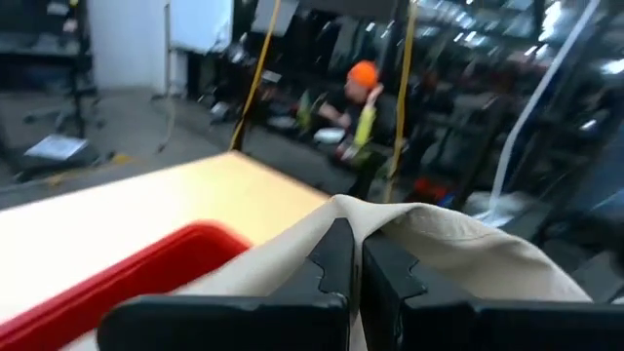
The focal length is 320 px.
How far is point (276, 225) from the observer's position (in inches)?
38.70

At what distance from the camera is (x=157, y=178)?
105.3 cm

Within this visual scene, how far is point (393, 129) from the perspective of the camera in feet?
7.64

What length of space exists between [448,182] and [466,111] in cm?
70.1

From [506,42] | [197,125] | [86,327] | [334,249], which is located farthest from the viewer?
[197,125]

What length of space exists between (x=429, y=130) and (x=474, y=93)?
1.694ft

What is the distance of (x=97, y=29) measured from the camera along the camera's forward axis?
3281 mm

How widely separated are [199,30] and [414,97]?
2.49 metres

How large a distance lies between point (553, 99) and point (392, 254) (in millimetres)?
3464

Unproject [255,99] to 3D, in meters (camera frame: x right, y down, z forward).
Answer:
(-0.398, -0.532, 2.134)

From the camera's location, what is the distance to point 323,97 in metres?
2.32

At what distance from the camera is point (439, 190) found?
9.753 ft

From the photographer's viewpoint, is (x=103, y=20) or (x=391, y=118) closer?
(x=391, y=118)

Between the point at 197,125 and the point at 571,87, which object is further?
the point at 197,125

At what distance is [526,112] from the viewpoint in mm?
779

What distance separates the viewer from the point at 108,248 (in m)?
0.76

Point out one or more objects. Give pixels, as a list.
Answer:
- beige garment (385, 219)

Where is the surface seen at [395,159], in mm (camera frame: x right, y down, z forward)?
(557, -133, 2184)
